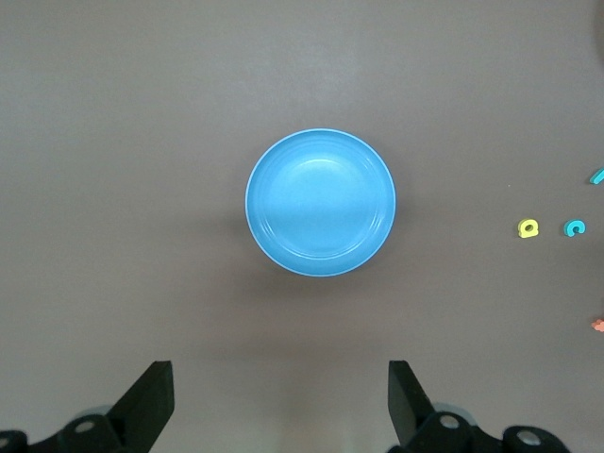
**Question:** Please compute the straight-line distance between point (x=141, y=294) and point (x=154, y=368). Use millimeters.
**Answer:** As the crow flies, point (x=141, y=294) to point (x=154, y=368) is 439mm.

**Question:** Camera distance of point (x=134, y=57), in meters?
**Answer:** In camera coordinates, point (x=134, y=57) has a depth of 0.46m.

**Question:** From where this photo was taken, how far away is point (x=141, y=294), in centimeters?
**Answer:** Point (x=141, y=294) appears at a camera distance of 54cm.

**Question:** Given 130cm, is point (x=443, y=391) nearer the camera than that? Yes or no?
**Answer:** yes

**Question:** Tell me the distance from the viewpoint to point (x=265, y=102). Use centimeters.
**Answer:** Point (x=265, y=102) is at a depth of 47cm.

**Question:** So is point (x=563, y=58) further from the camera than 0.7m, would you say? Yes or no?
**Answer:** no

